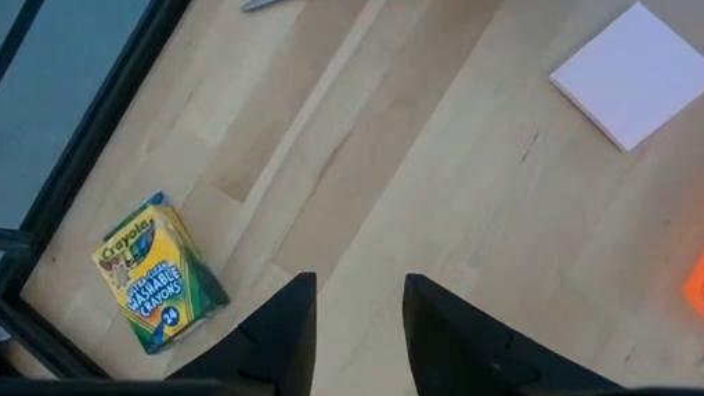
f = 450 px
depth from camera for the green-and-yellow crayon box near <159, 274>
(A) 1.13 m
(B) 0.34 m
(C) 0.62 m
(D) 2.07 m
(B)

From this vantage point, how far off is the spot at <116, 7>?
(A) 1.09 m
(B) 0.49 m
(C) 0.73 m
(A)

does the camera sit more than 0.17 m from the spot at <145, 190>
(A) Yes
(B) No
(A)

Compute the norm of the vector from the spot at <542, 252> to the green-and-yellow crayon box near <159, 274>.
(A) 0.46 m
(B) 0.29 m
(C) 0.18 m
(B)

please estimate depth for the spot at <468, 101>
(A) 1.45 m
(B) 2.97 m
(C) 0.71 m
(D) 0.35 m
(D)

